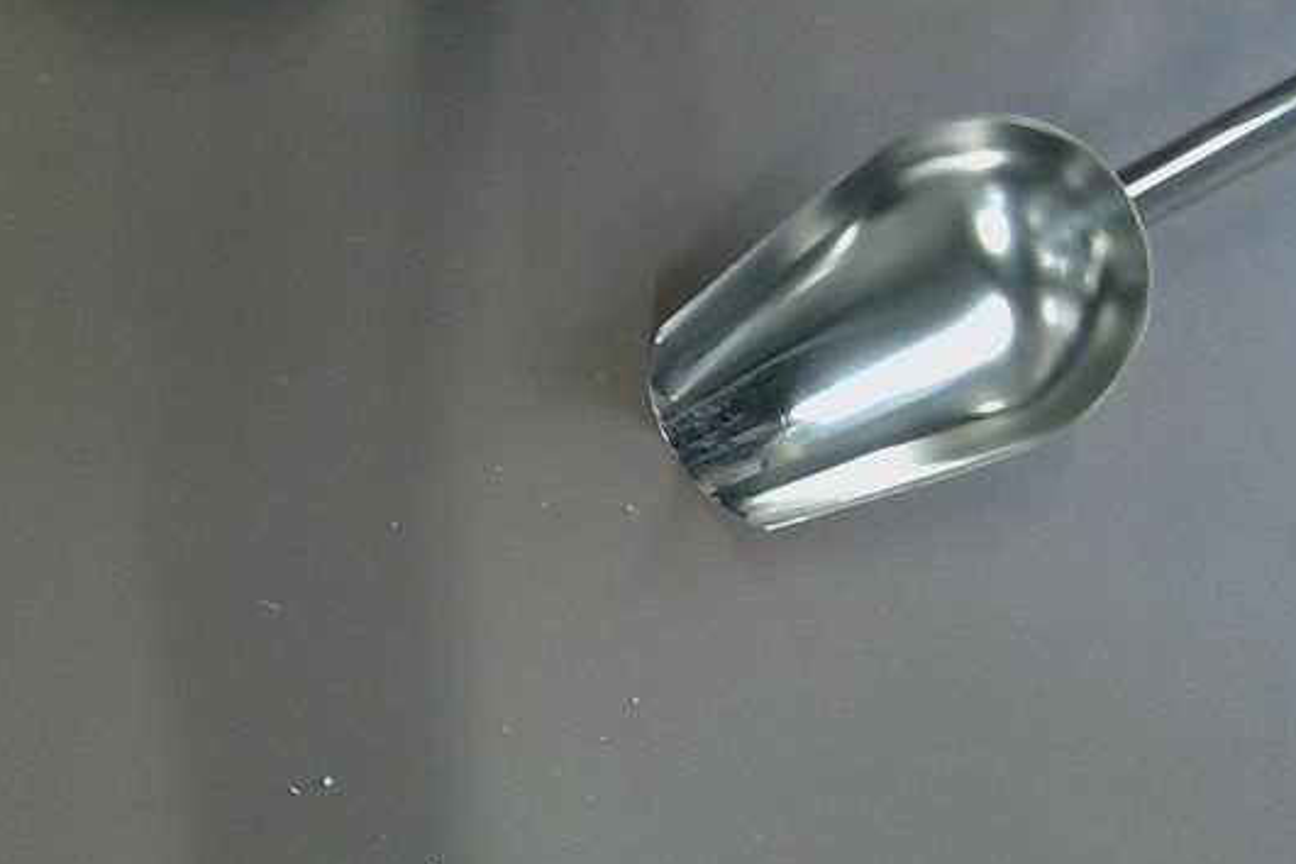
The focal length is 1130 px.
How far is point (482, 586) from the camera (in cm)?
36.2
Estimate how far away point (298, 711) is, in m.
0.363
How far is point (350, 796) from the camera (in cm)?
36.6
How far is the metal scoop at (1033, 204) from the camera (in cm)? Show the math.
True span: about 7.9 cm
Endpoints: (975, 117), (1131, 351)
Span in pixels = sqrt((1131 - 975)^2 + (351 - 117)^2) = 281 px
Distance = focal length * true span / span in pixels = 1130 * 7.9 / 281 = 31.8 cm
